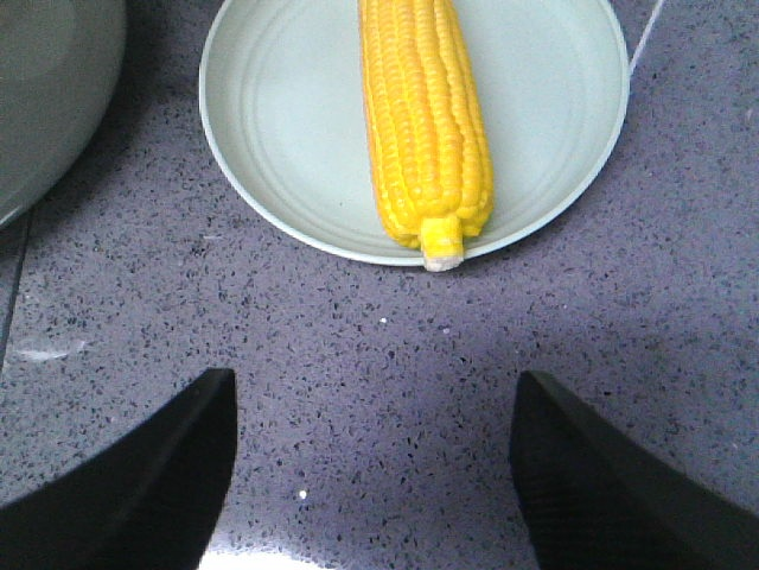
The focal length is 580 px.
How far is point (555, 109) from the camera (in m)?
0.278
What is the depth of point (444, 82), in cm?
23.4
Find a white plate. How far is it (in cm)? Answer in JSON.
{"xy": [280, 71], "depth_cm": 29.4}
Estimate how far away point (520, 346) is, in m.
0.248
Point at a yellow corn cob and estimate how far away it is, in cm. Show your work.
Position in the image: (428, 143)
Edges: (369, 138), (482, 126)
Span in pixels = sqrt((482 - 369)^2 + (138 - 126)^2) = 114 px
True span ≈ 4.6 cm
Distance from the camera = focal length * true span / span in pixels = 580 * 4.6 / 114 = 23.4 cm
